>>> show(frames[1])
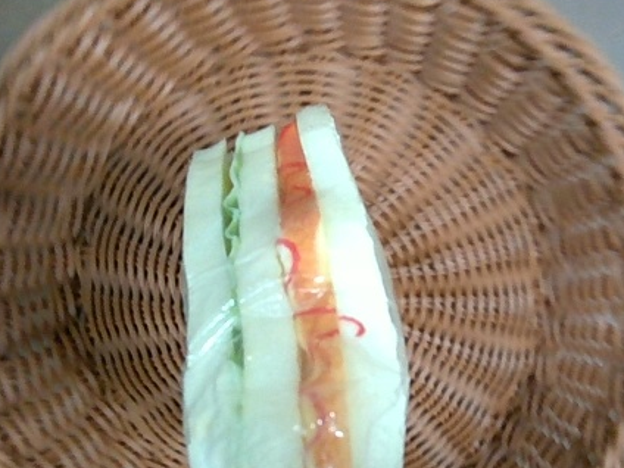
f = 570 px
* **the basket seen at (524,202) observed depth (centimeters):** 24.9
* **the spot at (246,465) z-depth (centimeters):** 11.3
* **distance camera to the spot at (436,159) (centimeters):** 24.8
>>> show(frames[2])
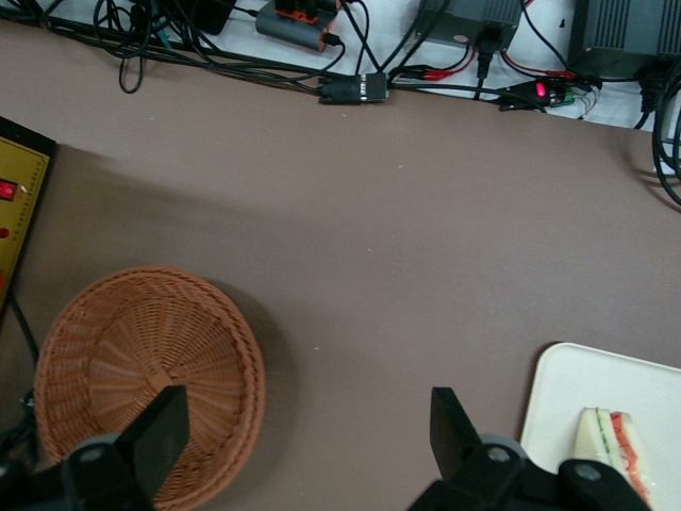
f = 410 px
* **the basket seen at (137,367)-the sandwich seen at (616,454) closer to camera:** sandwich
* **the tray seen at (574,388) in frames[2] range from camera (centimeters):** 48.1
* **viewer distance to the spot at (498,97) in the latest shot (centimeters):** 52.3
